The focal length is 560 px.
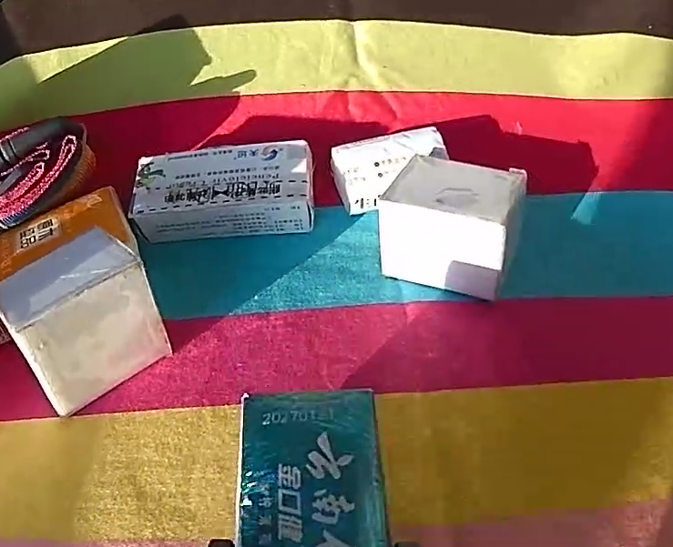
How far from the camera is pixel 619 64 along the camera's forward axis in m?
0.279

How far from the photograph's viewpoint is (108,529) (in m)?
0.129

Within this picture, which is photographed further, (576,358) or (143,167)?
(143,167)

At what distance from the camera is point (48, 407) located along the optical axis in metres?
0.166

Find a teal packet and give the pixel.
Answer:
(310, 544)

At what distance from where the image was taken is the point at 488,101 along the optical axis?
0.910ft

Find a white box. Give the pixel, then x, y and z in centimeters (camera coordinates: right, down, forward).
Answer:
(453, 227), at (3.8, -1.6, 18.5)

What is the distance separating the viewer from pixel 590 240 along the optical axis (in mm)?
224

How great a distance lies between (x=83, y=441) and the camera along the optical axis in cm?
15.4

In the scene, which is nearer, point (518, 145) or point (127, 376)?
point (127, 376)

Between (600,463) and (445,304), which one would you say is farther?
(445,304)

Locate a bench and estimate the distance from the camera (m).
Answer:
(637, 52), 0.278 m

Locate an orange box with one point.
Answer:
(39, 245)

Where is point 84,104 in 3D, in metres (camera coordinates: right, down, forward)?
(-0.125, -0.093, 0.259)

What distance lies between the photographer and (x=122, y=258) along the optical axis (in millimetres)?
162

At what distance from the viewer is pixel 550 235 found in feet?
0.745

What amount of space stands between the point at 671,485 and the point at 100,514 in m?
0.163

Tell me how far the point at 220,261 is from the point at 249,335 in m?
0.047

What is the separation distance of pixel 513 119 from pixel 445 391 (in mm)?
169

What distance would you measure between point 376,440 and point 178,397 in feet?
0.252

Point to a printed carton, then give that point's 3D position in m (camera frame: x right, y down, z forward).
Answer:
(223, 199), at (-0.044, -0.030, 0.218)

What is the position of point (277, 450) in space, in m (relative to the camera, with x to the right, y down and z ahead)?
(-0.012, 0.037, 0.113)
